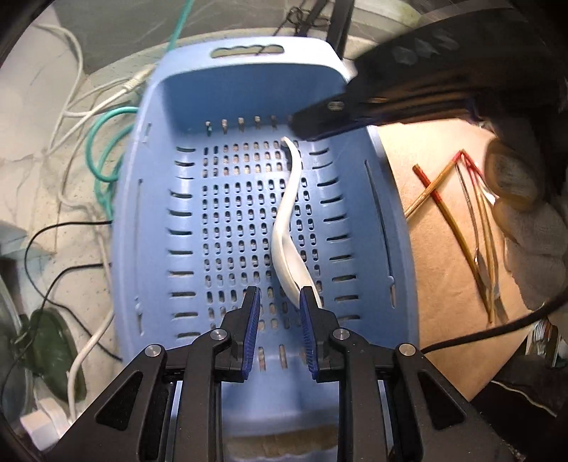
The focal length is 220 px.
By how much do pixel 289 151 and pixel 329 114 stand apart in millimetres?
116

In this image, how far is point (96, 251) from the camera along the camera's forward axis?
6.90 inches

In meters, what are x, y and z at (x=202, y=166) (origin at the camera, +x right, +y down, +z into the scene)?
(-0.078, -0.069, 0.198)

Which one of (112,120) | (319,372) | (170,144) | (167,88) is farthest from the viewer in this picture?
(112,120)

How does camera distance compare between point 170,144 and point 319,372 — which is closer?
point 319,372

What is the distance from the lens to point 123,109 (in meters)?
0.133

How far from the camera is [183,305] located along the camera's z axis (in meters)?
0.164

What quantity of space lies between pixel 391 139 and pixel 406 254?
0.143m

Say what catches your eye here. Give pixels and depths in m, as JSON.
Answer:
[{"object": "light blue plastic basket", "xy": [155, 220], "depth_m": 0.148}]

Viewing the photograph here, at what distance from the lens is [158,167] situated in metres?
0.156

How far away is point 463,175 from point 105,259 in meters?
0.433

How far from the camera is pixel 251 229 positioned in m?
0.193

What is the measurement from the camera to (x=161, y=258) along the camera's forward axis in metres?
0.153

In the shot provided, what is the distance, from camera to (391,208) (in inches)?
4.90

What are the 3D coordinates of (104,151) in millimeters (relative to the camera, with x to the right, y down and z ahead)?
(-230, -110, 200)

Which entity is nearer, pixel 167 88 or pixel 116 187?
pixel 167 88

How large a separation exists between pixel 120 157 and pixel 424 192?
0.324 metres

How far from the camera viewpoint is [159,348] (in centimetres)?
6.6
